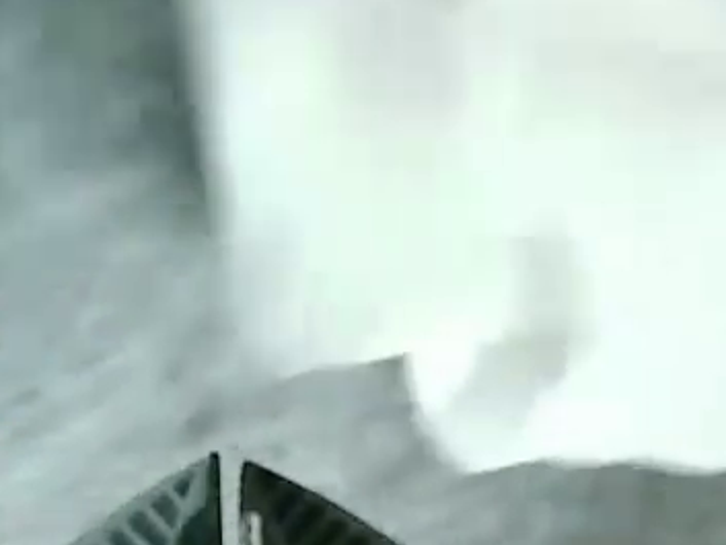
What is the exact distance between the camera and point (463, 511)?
19.2cm

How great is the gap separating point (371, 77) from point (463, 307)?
46 millimetres

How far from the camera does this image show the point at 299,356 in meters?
0.16

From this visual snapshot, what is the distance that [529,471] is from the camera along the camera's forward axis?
18.9cm

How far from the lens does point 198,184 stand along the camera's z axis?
13.9cm

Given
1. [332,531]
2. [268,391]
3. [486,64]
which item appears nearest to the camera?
[332,531]

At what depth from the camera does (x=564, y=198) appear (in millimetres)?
154

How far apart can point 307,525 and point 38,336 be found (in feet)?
0.20

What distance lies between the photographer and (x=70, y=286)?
0.14m

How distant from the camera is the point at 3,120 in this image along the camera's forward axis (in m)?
0.13

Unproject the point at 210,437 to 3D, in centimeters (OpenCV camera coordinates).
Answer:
(-2.8, 3.0, 16.8)

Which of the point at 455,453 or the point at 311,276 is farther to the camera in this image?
the point at 455,453

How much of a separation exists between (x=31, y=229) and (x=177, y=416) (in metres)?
0.04

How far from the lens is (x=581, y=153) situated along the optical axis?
0.491ft

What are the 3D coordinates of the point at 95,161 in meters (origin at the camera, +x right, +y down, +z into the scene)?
(-0.039, -0.016, 0.134)

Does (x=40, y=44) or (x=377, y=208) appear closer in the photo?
(x=40, y=44)

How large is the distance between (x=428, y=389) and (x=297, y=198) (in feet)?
0.16

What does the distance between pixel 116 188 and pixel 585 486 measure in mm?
117

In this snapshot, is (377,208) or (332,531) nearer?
(332,531)

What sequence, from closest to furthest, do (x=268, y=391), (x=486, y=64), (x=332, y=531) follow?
(x=332, y=531), (x=486, y=64), (x=268, y=391)

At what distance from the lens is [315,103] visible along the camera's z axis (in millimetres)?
136

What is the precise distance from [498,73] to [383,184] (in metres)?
0.02

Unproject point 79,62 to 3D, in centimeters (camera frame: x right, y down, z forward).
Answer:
(-3.8, -2.8, 12.6)
